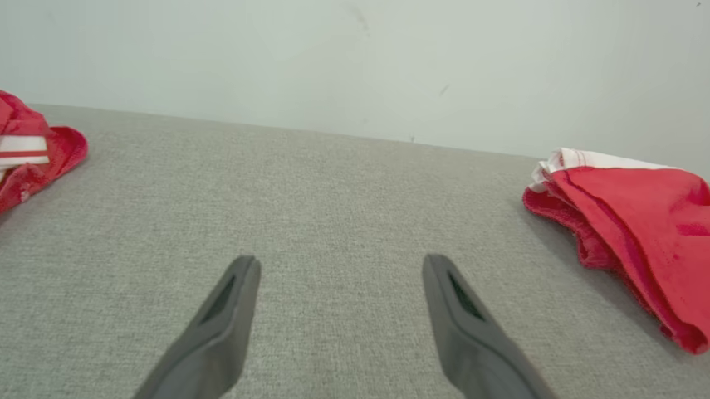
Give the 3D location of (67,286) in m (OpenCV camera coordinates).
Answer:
(-0.135, 0.041, 0.181)

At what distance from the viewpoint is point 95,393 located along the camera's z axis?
14.5 cm

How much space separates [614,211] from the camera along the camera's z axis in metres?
0.26

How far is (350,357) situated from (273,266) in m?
0.06

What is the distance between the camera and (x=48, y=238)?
0.665 feet

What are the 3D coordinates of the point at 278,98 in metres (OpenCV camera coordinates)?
(-0.122, -0.160, 0.642)

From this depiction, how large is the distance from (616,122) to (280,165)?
2.324ft

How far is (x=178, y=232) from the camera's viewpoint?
22.5 cm

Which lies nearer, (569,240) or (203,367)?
(203,367)

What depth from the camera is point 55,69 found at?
1.847 feet

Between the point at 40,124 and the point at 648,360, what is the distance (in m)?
0.36

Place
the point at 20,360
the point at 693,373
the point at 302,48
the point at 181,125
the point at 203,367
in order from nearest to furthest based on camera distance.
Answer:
the point at 203,367, the point at 20,360, the point at 693,373, the point at 181,125, the point at 302,48

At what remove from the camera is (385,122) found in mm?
698

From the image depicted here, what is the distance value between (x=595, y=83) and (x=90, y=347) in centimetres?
80.2

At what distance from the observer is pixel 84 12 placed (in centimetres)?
53.1

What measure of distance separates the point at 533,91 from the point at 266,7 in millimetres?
453

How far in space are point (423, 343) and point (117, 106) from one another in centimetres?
61.0

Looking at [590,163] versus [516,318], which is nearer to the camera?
[516,318]

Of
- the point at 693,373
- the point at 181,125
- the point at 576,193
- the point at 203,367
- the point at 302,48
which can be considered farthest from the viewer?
the point at 302,48

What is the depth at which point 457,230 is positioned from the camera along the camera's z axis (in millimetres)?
280

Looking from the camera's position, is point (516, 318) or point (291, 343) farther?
point (516, 318)

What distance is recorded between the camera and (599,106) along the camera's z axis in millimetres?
744

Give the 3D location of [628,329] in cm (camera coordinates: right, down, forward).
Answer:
(15.3, 7.3, 23.5)
